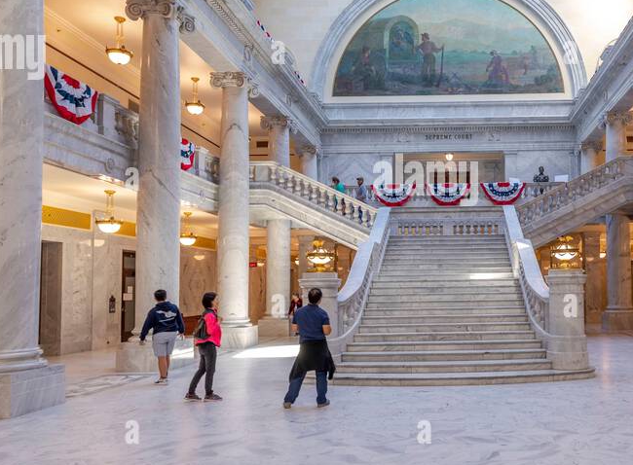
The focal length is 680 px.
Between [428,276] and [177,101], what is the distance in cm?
680

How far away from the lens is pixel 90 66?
19.9 meters

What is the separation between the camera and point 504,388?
10335 mm

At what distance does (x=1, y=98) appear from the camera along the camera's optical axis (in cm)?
999

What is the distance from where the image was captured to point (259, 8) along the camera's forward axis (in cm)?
3073

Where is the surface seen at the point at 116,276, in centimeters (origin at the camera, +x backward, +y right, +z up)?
(-2114, -568, -129)

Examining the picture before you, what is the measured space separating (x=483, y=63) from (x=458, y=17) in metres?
2.46

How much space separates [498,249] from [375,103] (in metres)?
14.0

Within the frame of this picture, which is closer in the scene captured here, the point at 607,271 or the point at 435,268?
the point at 435,268

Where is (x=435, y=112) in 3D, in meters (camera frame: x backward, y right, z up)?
(-29.32, 5.25, 5.24)

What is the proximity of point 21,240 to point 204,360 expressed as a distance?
293cm

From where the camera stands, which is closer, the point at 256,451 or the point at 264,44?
the point at 256,451

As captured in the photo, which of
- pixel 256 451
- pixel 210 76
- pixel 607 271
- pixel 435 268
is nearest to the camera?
pixel 256 451

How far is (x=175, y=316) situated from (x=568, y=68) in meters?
22.9

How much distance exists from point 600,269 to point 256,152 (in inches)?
615

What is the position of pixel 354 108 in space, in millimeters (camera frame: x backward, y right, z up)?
(-30007, 1773, 5439)

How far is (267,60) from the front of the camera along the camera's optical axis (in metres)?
21.9

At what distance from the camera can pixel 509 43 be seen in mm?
29368

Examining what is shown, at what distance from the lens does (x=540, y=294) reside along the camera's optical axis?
39.8 feet

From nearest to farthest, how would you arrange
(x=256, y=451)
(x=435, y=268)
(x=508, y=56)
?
(x=256, y=451) < (x=435, y=268) < (x=508, y=56)

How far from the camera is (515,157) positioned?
28668mm

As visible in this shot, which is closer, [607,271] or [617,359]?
[617,359]

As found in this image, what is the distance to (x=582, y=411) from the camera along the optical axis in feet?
26.7
